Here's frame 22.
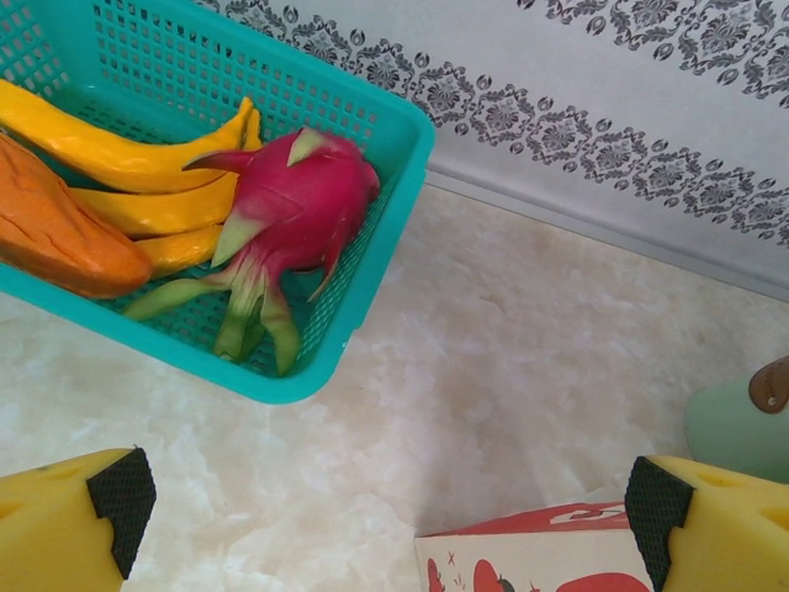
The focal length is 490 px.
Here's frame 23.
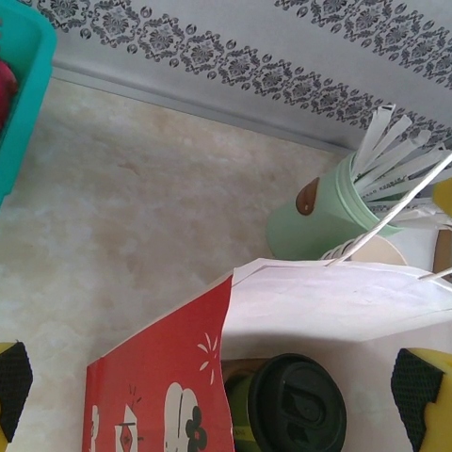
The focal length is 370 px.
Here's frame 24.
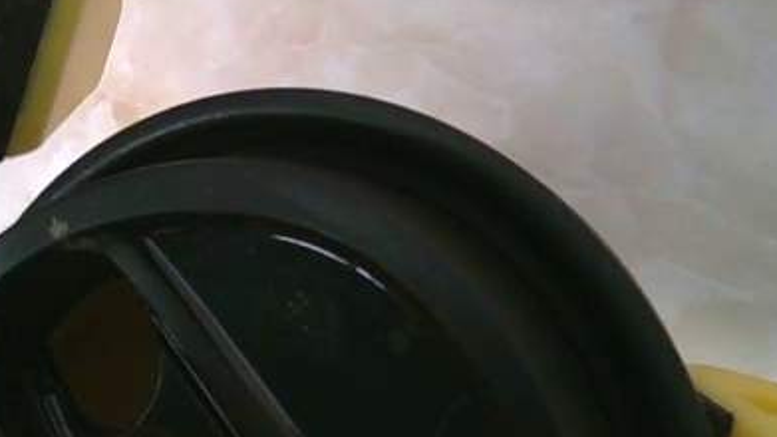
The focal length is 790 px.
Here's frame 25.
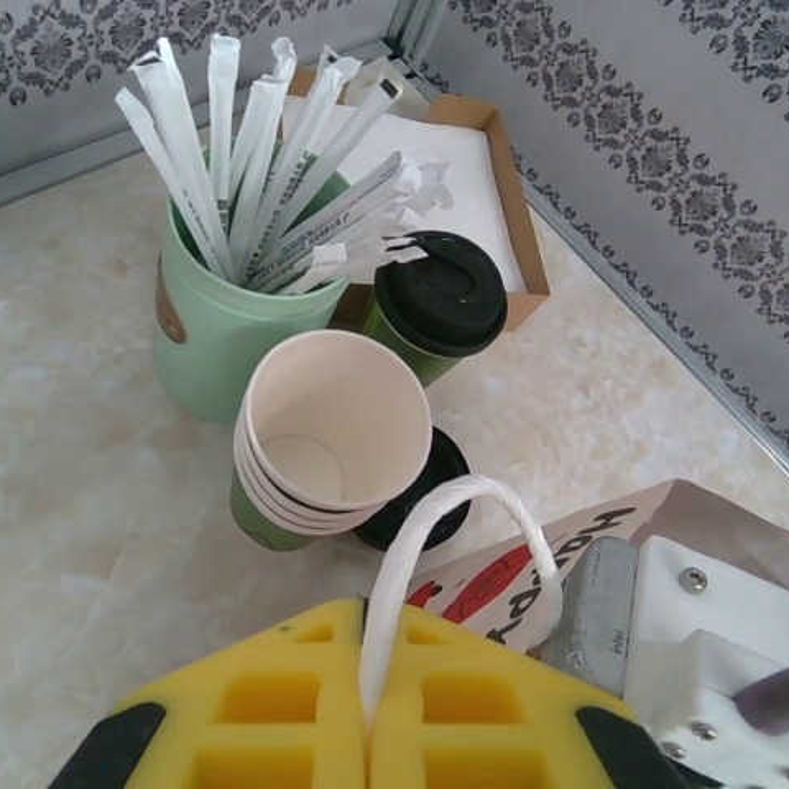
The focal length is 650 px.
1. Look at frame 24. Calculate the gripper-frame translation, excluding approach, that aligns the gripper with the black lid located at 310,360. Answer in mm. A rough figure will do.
right by 1 / up by 21
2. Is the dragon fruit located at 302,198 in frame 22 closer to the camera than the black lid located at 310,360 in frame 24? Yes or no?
No.
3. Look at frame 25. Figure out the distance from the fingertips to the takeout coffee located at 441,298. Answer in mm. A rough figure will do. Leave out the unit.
314
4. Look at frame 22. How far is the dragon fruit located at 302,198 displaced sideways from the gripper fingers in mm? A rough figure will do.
left by 59
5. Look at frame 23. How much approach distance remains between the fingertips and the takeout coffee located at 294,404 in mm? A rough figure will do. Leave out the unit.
128
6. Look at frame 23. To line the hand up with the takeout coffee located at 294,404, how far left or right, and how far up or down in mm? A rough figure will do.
right by 65 / down by 175
